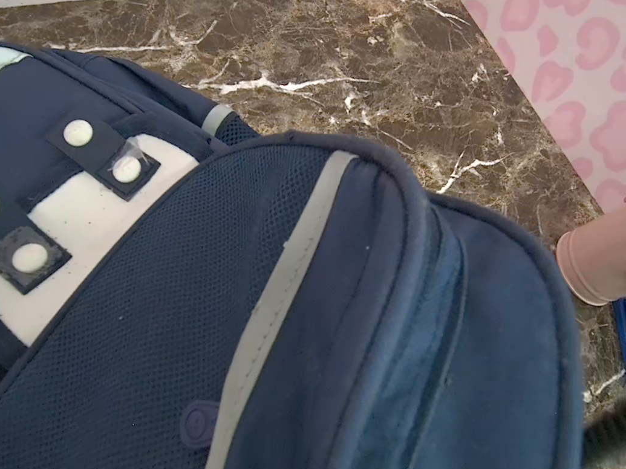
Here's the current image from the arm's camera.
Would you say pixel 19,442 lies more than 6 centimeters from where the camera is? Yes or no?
Yes.
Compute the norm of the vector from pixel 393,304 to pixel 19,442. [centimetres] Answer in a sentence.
Going straight from pixel 393,304 to pixel 19,442 covers 15.6 centimeters.
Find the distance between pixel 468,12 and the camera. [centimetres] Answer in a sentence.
Along the camera's viewing axis, pixel 468,12 is 65.0 centimeters out.
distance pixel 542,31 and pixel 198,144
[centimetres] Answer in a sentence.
The segment joining pixel 542,31 and pixel 198,144 has a length of 59.6 centimeters.
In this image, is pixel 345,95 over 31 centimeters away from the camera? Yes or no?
Yes.
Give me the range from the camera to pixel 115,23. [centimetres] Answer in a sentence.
The depth at pixel 115,23 is 41.6 centimeters.
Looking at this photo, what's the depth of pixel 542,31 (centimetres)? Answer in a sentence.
The range from the camera to pixel 542,31 is 63.1 centimeters.
